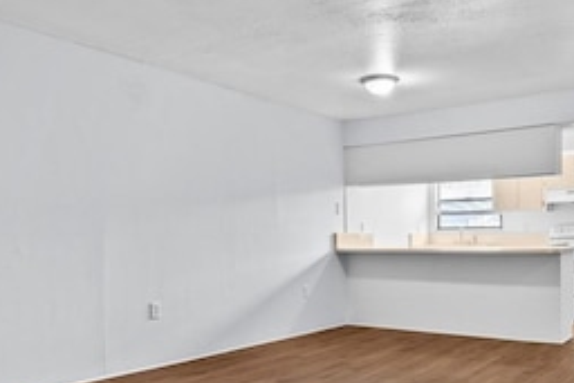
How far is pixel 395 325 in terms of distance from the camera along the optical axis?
23.4 ft

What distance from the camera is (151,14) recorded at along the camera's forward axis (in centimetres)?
420

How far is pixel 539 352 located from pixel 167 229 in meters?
3.69

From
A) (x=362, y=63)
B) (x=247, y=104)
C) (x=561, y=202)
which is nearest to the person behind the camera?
(x=362, y=63)

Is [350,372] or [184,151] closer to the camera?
[350,372]

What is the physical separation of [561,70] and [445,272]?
99.0 inches

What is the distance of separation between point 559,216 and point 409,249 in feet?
9.23

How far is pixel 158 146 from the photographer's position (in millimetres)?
5380

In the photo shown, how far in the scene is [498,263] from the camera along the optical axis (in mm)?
6364

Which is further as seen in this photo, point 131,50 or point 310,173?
point 310,173

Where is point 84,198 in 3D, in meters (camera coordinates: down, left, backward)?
(0.08, 1.58, -4.71)

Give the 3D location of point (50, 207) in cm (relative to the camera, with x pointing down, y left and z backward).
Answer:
(14, 175, -449)

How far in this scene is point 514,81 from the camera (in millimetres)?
5910

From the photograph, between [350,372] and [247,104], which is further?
[247,104]

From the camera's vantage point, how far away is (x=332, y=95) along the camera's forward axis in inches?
256

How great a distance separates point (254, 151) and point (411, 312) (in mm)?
2703

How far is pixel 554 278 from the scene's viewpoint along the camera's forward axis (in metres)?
5.98

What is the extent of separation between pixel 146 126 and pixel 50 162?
1011mm

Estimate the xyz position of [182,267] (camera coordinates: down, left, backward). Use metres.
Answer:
(0.73, 0.95, -5.46)

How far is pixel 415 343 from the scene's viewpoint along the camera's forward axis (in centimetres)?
608

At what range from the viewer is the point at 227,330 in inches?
231

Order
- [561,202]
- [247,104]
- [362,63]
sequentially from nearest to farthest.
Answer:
[362,63], [247,104], [561,202]

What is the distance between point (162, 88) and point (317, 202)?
2.59m
